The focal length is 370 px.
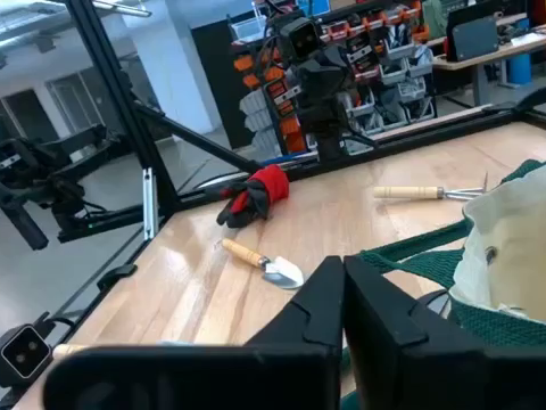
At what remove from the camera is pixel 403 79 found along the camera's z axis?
6.821ft

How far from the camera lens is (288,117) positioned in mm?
2680

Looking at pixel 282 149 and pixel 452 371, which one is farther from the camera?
pixel 282 149

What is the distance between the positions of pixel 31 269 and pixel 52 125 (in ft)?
7.73

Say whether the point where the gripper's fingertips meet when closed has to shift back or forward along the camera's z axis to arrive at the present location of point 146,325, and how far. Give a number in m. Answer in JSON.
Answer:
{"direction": "forward", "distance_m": 0.337}

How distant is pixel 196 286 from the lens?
0.49 m

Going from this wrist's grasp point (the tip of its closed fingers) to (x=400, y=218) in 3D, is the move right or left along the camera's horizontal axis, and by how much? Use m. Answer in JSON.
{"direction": "right", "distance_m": 0.151}

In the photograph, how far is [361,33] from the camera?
2.10m

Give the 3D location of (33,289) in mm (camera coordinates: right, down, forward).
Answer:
(-1863, 663, 3013)

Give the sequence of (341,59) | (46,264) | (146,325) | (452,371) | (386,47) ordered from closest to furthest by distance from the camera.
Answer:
1. (452,371)
2. (146,325)
3. (341,59)
4. (386,47)
5. (46,264)

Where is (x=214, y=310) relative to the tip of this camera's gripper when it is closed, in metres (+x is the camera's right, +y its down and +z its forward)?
(-0.086, 0.101, 0.317)

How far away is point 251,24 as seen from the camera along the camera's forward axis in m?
2.77

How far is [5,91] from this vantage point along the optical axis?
4.78 metres

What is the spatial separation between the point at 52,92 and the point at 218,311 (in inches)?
215.95

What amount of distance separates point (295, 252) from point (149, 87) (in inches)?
236.62

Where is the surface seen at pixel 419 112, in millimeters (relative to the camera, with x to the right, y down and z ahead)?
(902, -571, 2189)

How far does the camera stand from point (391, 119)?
224.9cm

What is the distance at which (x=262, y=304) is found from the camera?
15.96 inches

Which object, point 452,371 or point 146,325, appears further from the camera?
point 146,325

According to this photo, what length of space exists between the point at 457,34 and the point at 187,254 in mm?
2101

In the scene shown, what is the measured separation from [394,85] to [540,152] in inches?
70.61

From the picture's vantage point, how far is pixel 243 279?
1.528ft

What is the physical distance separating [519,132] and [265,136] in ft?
7.92

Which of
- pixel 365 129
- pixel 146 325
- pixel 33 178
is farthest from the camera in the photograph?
pixel 365 129

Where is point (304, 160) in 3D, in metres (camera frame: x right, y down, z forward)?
(0.069, -0.096, 0.787)

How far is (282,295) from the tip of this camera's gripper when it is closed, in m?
0.31
